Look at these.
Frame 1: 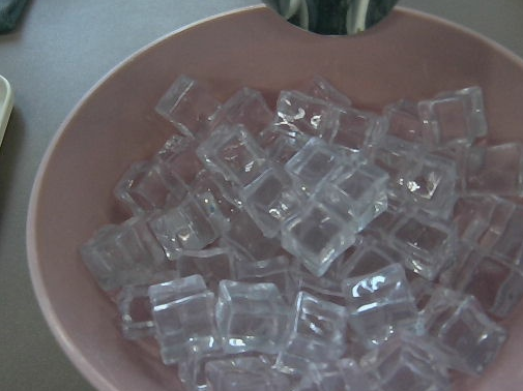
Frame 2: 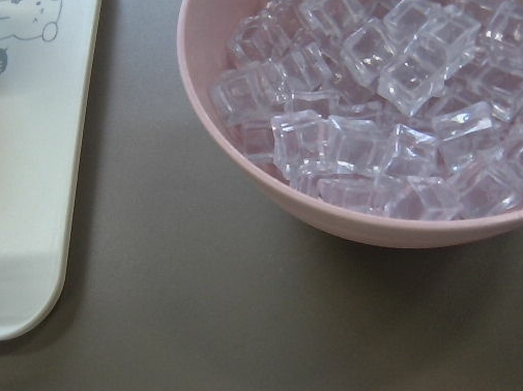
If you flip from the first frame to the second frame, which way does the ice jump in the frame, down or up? up
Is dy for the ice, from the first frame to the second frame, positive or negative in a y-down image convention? negative
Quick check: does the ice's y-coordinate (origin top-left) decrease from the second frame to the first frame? no
